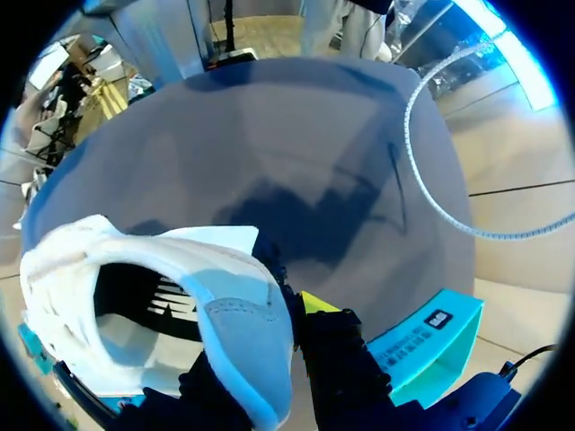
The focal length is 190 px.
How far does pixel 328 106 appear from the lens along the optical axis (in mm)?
314

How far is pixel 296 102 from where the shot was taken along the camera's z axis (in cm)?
30.4

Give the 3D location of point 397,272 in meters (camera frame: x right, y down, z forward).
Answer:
(0.224, 0.106, 0.324)

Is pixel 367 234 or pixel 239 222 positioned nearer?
pixel 239 222

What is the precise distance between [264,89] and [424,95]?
0.496 metres

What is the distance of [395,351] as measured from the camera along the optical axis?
25.0 cm

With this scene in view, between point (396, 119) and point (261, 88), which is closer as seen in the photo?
point (261, 88)

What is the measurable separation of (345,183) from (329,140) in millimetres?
82

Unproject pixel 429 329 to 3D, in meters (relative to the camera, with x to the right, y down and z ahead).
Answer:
(0.291, 0.222, 0.255)

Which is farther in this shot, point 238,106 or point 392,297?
point 392,297

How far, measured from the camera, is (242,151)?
287 millimetres

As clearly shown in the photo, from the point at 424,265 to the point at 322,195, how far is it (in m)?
0.292

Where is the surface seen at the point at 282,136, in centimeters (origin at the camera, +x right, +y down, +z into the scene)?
(-0.6, -14.1, 29.8)

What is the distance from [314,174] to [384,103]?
0.270m

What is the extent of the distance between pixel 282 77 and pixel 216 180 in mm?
247

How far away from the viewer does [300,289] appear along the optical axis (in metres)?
0.292

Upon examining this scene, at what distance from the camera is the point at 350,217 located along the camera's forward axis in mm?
310

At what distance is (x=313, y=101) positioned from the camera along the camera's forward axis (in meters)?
0.310

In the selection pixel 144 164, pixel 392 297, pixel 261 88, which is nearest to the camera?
pixel 144 164

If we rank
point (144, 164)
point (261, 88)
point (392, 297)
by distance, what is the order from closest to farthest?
point (144, 164) < point (261, 88) < point (392, 297)

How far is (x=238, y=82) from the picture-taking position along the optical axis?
289mm

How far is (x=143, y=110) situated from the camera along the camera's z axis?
0.257 metres

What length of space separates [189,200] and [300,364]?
1.168ft
